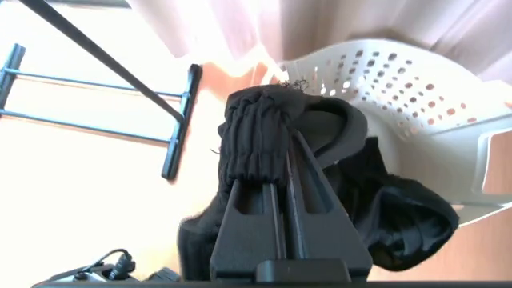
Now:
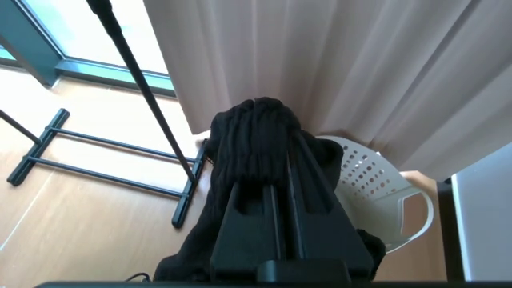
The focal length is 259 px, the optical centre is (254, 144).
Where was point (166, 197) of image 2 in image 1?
[152, 143]
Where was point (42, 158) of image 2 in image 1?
[7, 108]
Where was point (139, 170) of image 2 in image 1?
[120, 114]
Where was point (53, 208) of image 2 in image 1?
[24, 165]
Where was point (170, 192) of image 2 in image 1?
[156, 138]
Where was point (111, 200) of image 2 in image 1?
[90, 151]
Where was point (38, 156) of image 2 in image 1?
[2, 107]
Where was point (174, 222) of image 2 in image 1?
[164, 175]
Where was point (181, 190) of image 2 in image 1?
[168, 136]
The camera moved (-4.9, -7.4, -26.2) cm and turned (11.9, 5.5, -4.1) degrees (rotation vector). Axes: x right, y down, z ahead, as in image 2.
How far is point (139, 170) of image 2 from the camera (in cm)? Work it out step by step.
Same point in image 1: (120, 114)
Lens distortion: small
With the camera's turn undone = (120, 114) rotated by (-11.9, -5.5, 4.1) degrees = (88, 157)
Shift in x = 88 - 139 = -51 px
Pixels from centre = 88 - 254 = -166 px
Depth = (focal length × move right - pixels from centre × move ahead) / shift = (259 × (-4.9) - (-166) × (-26.2)) / (-51) = (-1269.1 - 4349.2) / (-51) = -5618.3 / (-51) = 110.2 cm
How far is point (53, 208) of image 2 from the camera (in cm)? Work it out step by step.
Same point in image 1: (24, 165)
Lens distortion: small
With the camera's turn undone = (24, 165) rotated by (-11.9, -5.5, 4.1) degrees = (-37, 206)
Shift in x = -37 - 53 = -90 px
Pixels from centre = -37 - 254 = -291 px
Depth = (focal length × move right - pixels from centre × move ahead) / shift = (259 × (-4.9) - (-291) × (-26.2)) / (-90) = (-1269.1 - 7624.2) / (-90) = -8893.3 / (-90) = 98.8 cm
